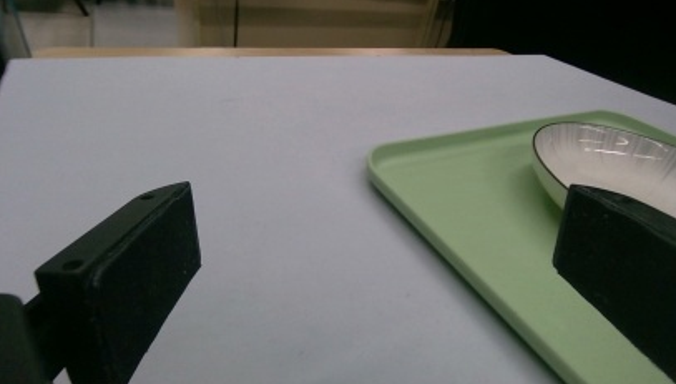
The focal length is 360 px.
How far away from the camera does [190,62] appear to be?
383mm

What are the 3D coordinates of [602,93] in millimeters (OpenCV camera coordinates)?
(399, -148, 538)

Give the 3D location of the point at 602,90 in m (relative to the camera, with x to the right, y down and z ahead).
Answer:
(0.411, -0.158, 0.554)

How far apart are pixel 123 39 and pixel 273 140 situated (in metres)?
2.264

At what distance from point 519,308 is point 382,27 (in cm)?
176.6

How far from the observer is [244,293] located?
175 millimetres

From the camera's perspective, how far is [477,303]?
18.9 centimetres

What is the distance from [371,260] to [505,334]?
76 millimetres

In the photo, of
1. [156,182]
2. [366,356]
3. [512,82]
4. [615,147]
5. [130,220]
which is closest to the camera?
[130,220]

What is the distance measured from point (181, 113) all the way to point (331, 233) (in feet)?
0.578

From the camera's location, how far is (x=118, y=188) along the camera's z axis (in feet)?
0.718

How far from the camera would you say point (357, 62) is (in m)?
0.466

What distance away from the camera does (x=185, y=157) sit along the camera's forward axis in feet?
0.832

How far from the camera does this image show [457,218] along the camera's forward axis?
0.239 meters

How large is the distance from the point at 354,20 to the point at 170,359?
5.616 ft

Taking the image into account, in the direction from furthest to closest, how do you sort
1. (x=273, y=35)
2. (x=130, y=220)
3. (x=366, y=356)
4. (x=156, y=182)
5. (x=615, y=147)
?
(x=273, y=35) → (x=615, y=147) → (x=156, y=182) → (x=366, y=356) → (x=130, y=220)

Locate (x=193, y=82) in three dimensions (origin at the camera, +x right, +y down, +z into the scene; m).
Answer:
(-0.138, -0.105, 0.343)

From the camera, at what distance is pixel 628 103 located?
1.707 ft

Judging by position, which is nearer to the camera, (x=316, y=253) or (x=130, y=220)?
(x=130, y=220)

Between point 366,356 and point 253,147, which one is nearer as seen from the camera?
point 366,356

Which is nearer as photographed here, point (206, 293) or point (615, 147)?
point (206, 293)

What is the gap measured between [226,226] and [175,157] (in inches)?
3.20

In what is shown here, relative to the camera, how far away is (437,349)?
0.166m
